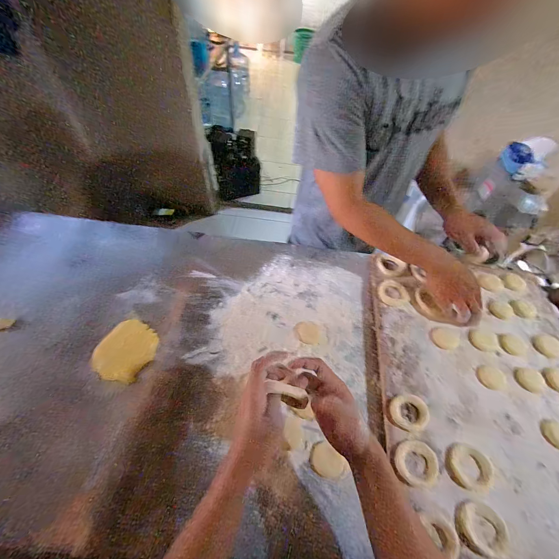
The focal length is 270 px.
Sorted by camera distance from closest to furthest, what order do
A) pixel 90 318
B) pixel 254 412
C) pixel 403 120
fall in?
pixel 254 412 → pixel 403 120 → pixel 90 318

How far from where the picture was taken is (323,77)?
1.553ft

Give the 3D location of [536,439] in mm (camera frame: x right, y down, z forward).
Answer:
(457, 285, 482)

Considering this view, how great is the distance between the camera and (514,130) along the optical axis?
1.581 metres

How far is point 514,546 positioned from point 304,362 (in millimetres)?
421

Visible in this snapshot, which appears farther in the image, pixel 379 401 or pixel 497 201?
pixel 497 201

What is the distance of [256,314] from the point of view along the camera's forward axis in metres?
0.618

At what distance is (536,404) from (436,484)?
10.29 inches

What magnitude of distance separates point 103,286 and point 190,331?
0.794 feet

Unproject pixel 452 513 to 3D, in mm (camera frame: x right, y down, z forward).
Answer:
(264, 359, 416)

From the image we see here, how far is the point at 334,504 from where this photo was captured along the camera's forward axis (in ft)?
1.439

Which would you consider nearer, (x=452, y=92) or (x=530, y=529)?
(x=530, y=529)

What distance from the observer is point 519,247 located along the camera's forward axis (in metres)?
1.685

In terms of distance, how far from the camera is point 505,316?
61.1cm

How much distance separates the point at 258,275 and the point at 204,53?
248.4 centimetres

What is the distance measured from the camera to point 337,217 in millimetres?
622

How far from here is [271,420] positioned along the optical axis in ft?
1.128

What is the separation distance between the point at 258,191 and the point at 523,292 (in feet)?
6.320

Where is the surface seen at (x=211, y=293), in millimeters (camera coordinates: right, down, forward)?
(-160, 34, 638)

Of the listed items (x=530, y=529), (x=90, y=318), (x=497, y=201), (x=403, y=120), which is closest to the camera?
(x=530, y=529)

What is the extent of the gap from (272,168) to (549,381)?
2.052 meters

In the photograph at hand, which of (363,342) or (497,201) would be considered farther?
(497,201)

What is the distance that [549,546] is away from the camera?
0.404 meters
